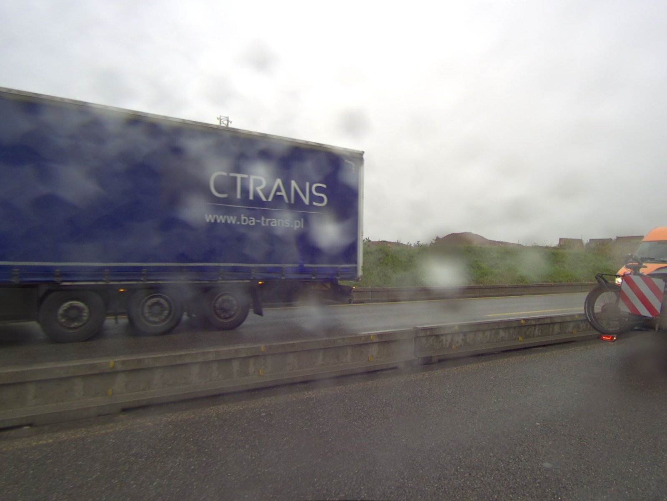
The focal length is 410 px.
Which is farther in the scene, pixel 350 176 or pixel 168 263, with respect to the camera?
pixel 350 176

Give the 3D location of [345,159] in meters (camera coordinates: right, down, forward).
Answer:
(0.30, -2.07, 9.68)

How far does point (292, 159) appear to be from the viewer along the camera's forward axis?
9.10 metres

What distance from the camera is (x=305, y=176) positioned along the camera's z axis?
9.22 meters

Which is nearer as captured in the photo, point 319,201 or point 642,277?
point 642,277

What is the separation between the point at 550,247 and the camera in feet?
18.5

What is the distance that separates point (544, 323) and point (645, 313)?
118 centimetres

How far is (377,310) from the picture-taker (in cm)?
1012

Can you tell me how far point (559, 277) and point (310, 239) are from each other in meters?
5.25

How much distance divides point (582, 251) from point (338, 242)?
5196 mm

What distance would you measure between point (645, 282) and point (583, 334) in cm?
97

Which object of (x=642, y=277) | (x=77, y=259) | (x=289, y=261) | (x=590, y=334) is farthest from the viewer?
(x=289, y=261)

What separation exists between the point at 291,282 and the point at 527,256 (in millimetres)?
26437

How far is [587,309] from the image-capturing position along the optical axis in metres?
5.41

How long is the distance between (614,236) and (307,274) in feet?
19.3

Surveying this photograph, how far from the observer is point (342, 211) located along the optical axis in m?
9.59

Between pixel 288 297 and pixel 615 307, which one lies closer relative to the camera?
pixel 615 307

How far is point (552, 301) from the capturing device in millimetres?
5590

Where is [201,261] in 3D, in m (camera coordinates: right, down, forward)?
(-2.60, 0.21, 8.20)

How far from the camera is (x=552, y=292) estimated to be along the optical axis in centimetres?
565

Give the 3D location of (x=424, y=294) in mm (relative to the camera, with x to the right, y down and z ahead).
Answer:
(3406, 1556, 15228)

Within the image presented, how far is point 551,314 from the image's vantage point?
18.5 feet

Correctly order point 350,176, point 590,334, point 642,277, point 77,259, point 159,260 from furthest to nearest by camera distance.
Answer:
point 350,176 > point 159,260 > point 77,259 > point 590,334 > point 642,277
